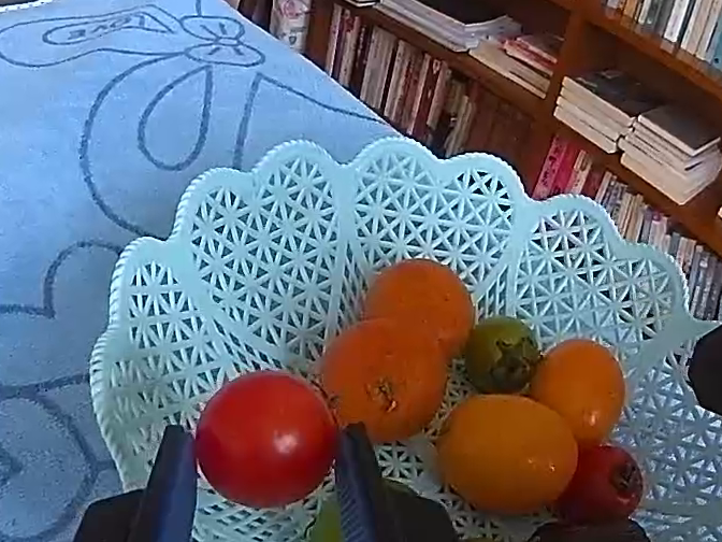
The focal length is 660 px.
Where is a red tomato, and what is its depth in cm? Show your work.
Pixel: (265, 438)
Edges: (257, 507), (274, 372)
Size in the image = √((274 - 257)² + (507 - 372)²) = 136 px
Actual size ≈ 2.6 cm
Distance from the camera = focal length × actual size / size in the image = 660 × 2.6 / 136 = 12.6 cm
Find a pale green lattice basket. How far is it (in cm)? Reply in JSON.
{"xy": [272, 266], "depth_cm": 22.9}
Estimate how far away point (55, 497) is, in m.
0.188
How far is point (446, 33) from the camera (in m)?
1.479
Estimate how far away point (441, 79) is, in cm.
157.9
